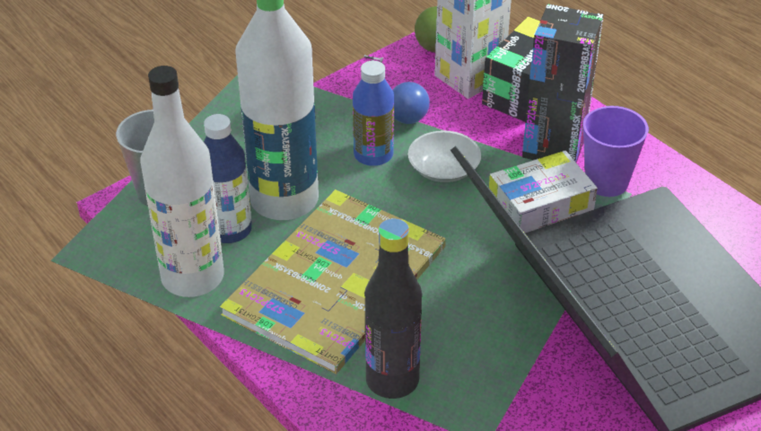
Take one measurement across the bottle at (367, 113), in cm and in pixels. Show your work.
True span ≈ 5.2 cm
Opposite edges: (353, 113), (393, 113)
Apparent span = 393 - 353 = 40 px
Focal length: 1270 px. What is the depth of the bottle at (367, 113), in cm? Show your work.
Depth = focal length · true span / apparent span = 1270 · 5.2 / 40 = 165.1 cm
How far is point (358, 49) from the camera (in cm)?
303.2
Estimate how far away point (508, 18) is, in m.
1.735
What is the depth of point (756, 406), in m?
1.389
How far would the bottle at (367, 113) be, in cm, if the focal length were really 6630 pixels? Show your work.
Depth = focal length · true span / apparent span = 6630 · 5.2 / 40 = 861.9 cm
